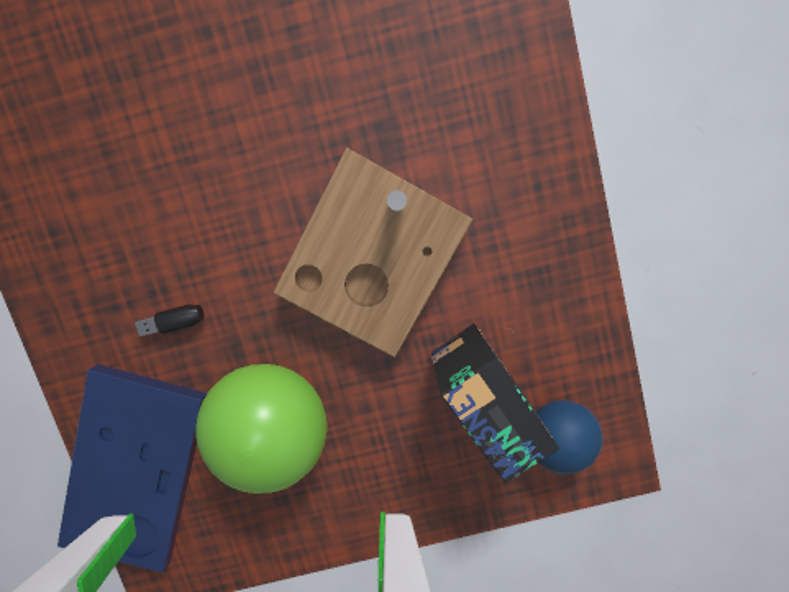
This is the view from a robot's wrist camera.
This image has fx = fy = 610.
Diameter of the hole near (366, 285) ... 0.9 in
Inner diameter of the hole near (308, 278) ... 0.6 in
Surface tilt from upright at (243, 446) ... 83 deg
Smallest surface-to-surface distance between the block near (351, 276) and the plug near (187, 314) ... 1.8 in
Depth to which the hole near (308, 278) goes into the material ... 0.3 in
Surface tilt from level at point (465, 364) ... 90 deg
